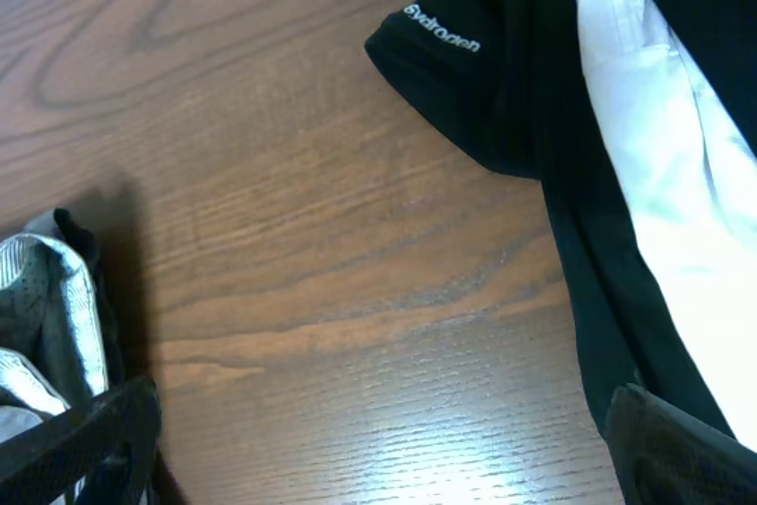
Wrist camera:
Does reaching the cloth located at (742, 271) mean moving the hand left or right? right
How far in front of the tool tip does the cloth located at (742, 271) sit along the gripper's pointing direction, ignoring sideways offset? 9.5 centimeters
